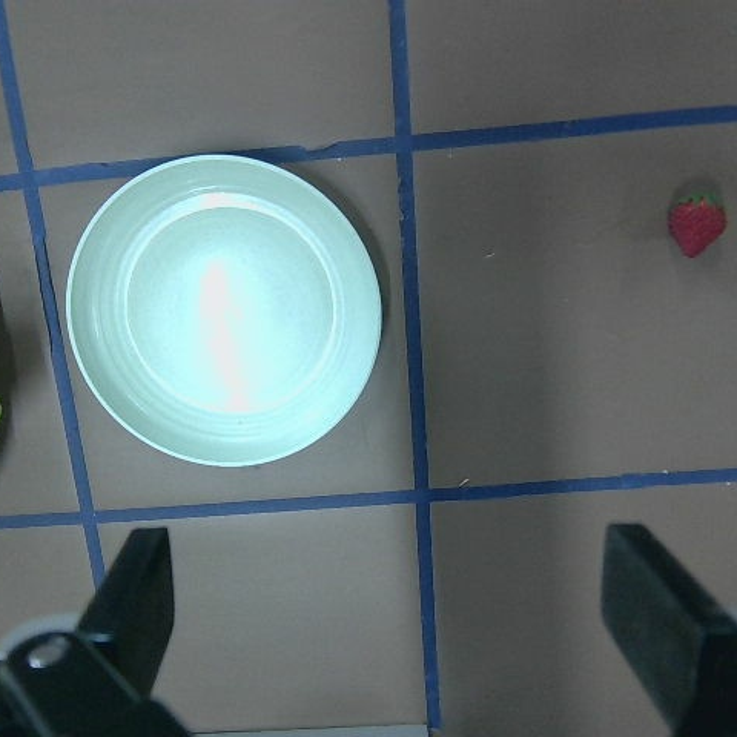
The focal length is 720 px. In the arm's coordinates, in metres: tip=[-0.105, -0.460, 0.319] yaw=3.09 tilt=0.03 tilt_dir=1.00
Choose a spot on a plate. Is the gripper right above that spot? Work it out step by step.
Plate: pixel (224, 295)
Where the gripper would land: (371, 317)
Offset right in the picture ≈ -0.093 m
Offset up in the picture ≈ 0.014 m
Picture right, in the arm's axes = (cos(yaw), sin(yaw)) = (cos(3.09), sin(3.09)) = (-0.999, 0.052)
Picture up, in the arm's axes = (-sin(yaw), cos(yaw)) = (-0.052, -0.999)
Move = offset right × picture right + offset up × picture up = -0.093 × (-0.999, 0.052) + 0.014 × (-0.052, -0.999) = (0.092, -0.019) m
Goal = tip + move = (-0.105, -0.460) + (0.092, -0.019) = (-0.013, -0.479) m
Length of the move = √(0.092² + (-0.019)²) = 0.094 m
Lined up (within 0.02 m)? 0.094 ≥ 0.02, so no
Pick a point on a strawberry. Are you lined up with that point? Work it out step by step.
Strawberry: pixel (696, 221)
Where the gripper would land: (371, 317)
Offset right in the picture ≈ 0.191 m
Offset up in the picture ≈ 0.056 m
Picture right, in the arm's axes = (cos(yaw), sin(yaw)) = (cos(3.09), sin(3.09)) = (-0.999, 0.052)
Picture up, in the arm's axes = (-sin(yaw), cos(yaw)) = (-0.052, -0.999)
Move = offset right × picture right + offset up × picture up = 0.191 × (-0.999, 0.052) + 0.056 × (-0.052, -0.999) = (-0.194, -0.046) m
Goal = tip + move = (-0.105, -0.460) + (-0.194, -0.046) = (-0.299, -0.506) m
Length of the move = √((-0.194)² + (-0.046)²) = 0.199 m
Lined up (within 0.02 m)? 0.199 ≥ 0.02, so no
